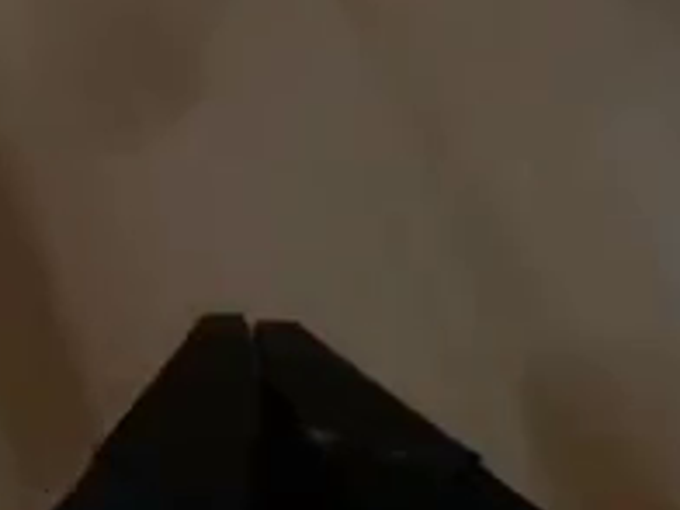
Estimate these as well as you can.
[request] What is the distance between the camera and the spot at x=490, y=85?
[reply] 11.8 inches
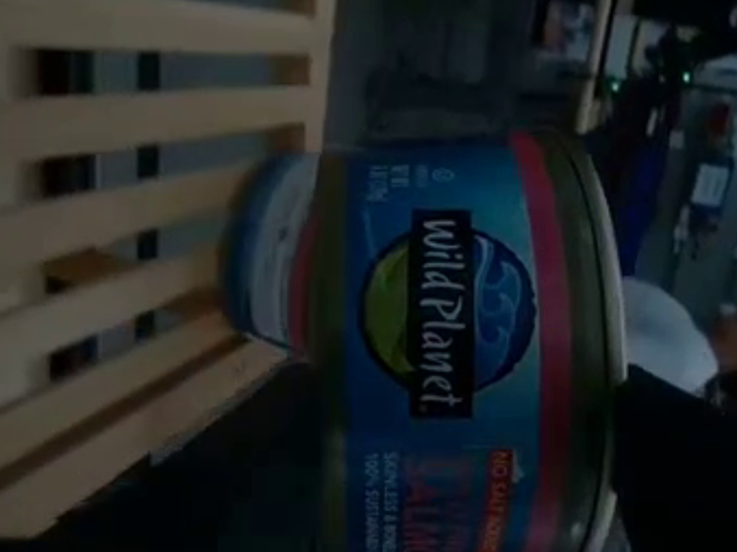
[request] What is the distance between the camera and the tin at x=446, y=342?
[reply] 3.9 inches
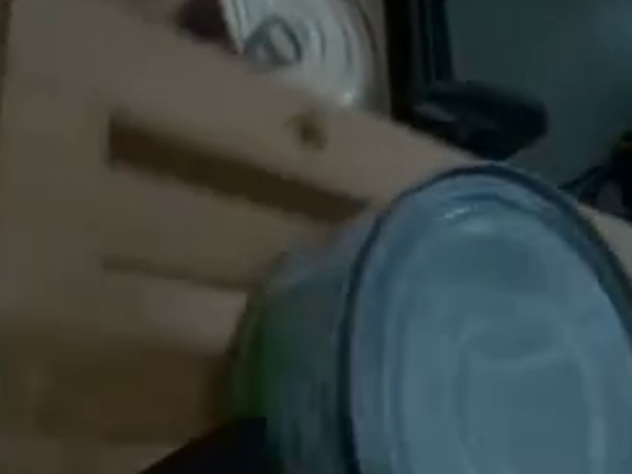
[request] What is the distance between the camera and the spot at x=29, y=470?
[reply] 4.3 inches
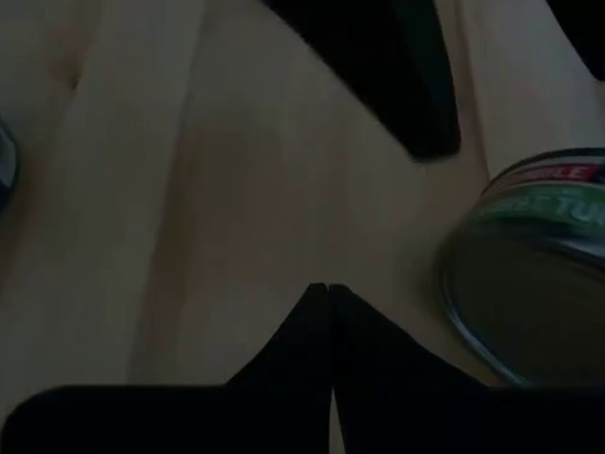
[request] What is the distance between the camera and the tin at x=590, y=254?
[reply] 3.4 inches
